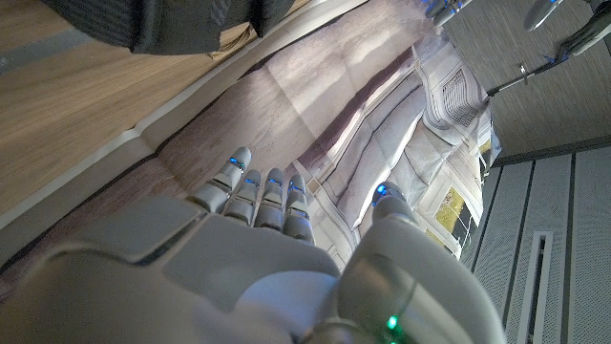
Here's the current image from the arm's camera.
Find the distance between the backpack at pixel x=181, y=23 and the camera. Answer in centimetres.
15.2 cm
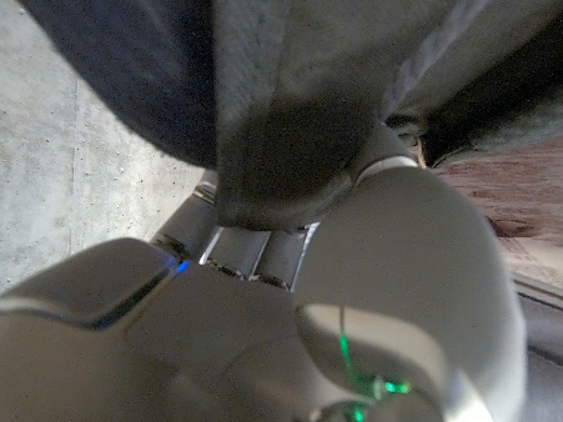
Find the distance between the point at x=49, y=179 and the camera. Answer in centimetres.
33.2 cm
